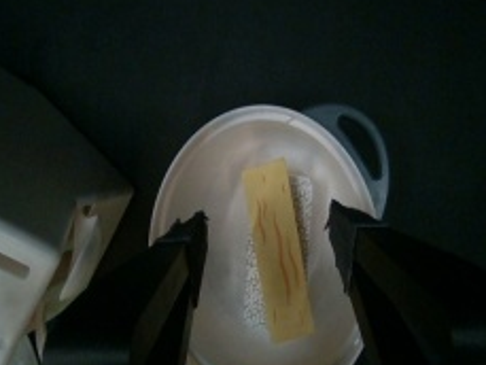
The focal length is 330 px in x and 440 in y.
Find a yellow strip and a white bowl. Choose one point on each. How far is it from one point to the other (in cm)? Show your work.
Yellow strip: at (281, 249), depth ≈ 19.6 cm
White bowl: at (217, 168), depth ≈ 20.8 cm
Difference across the image ≈ 5.3 cm
Depth difference = 20.8 − 19.6 = 1.2 cm
Distance = √(difference across the image² + depth difference²) = √(5.3² + 1.2²) = 5.4 cm
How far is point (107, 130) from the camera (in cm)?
24.2
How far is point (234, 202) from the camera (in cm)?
21.6
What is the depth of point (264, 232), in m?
0.197
